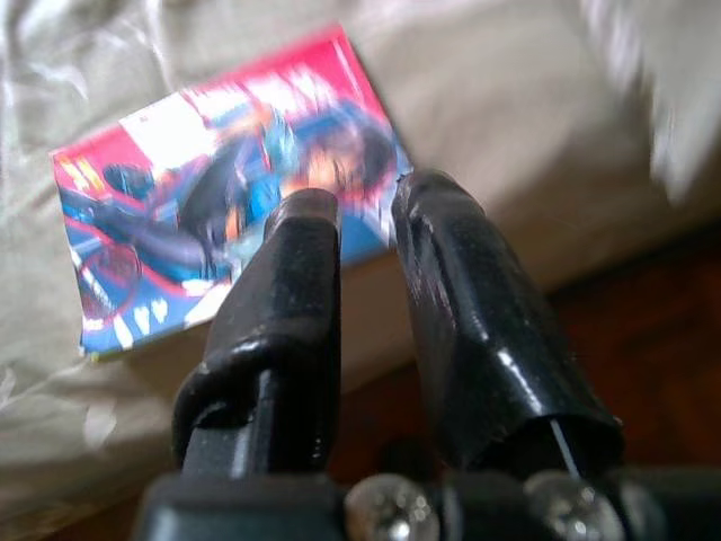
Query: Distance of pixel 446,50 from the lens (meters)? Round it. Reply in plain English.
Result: The distance from the camera to pixel 446,50 is 0.28 meters.
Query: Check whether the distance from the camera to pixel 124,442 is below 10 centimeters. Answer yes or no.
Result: No.
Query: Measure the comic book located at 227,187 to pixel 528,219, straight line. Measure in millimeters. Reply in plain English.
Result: The comic book located at 227,187 and pixel 528,219 are 193 millimeters apart.
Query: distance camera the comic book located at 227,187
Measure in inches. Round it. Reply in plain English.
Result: The distance from the camera to the comic book located at 227,187 is 11 inches.
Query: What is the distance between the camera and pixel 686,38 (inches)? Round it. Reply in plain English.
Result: From where the picture was taken, pixel 686,38 is about 8 inches away.
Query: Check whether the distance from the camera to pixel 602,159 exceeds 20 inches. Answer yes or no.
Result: No.
